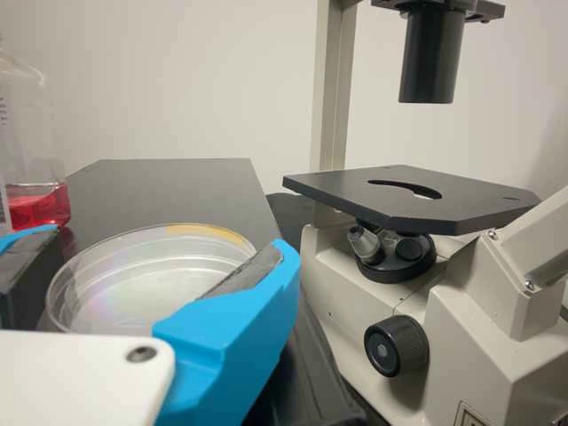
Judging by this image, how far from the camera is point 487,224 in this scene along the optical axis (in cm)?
29.0

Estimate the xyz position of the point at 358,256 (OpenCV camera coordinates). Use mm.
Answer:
(71, 42, 371)

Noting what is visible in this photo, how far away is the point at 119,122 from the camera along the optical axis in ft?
3.569

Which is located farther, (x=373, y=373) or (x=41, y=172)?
(x=373, y=373)

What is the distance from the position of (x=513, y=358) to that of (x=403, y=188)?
16.5cm

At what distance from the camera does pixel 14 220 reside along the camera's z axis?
0.848 feet

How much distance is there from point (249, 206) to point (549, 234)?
24.8 cm

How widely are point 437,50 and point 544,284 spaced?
0.645ft

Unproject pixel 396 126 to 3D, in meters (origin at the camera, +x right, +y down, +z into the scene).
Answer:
(0.310, -0.239, 1.079)

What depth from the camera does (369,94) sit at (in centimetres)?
106.1

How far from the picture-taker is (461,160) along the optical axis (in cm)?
75.9

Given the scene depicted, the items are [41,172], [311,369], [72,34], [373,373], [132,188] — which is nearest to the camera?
[311,369]

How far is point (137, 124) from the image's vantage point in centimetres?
109.4

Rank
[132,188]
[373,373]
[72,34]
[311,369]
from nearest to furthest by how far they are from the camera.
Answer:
1. [311,369]
2. [373,373]
3. [132,188]
4. [72,34]

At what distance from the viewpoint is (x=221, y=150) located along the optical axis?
3.760ft

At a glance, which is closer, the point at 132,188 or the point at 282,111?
the point at 132,188

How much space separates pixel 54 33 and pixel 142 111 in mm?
276

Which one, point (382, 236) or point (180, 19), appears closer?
point (382, 236)

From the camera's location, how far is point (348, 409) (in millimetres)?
135

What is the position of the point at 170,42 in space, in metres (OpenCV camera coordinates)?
(-0.304, -0.453, 1.039)

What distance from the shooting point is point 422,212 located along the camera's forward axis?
291mm

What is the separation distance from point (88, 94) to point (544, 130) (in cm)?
104.9

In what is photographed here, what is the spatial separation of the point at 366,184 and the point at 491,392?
0.664 feet
